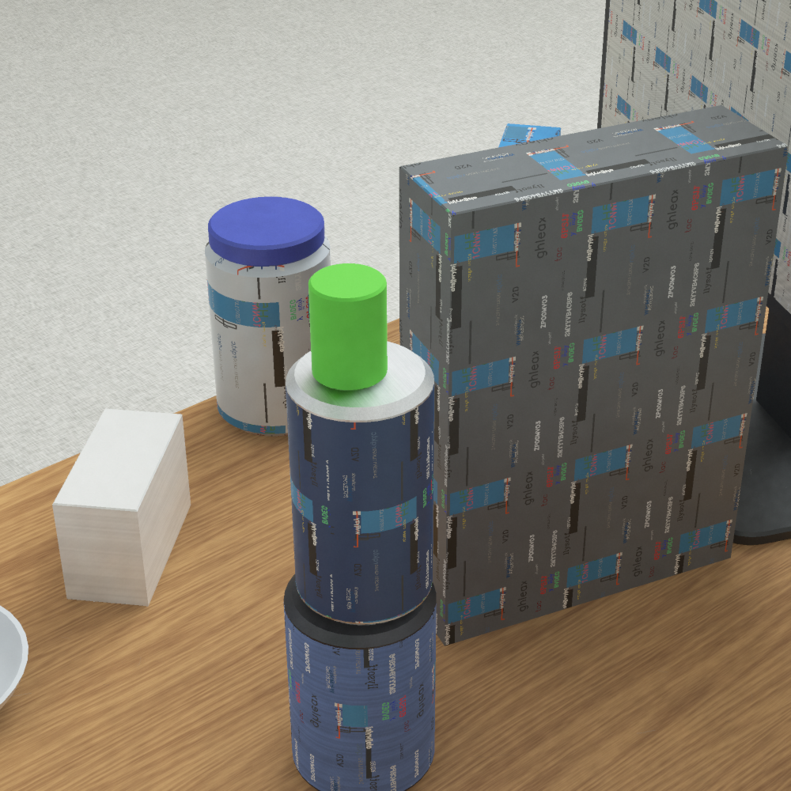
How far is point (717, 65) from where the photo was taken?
1.031m

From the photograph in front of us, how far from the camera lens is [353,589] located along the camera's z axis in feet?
2.338

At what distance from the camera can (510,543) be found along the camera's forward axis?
2.819 feet

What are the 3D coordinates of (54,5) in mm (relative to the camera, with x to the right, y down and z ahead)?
(-843, -964, 3836)

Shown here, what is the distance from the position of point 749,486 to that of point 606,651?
179mm

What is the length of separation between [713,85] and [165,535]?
46.9cm

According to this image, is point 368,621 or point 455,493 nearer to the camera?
point 368,621

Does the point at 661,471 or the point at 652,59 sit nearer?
the point at 661,471

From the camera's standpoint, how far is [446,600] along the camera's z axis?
33.89 inches

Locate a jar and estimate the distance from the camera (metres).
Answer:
(261,304), 0.996 metres

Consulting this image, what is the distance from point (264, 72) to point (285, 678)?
8.986ft

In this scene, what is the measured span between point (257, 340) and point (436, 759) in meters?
0.324

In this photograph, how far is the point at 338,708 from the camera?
29.31 inches

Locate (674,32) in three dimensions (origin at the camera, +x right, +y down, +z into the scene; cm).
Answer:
(19.5, -25.3, 108.6)

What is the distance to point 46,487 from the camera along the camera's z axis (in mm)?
1010

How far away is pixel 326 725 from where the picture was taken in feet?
2.474

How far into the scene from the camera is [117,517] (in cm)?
87.6
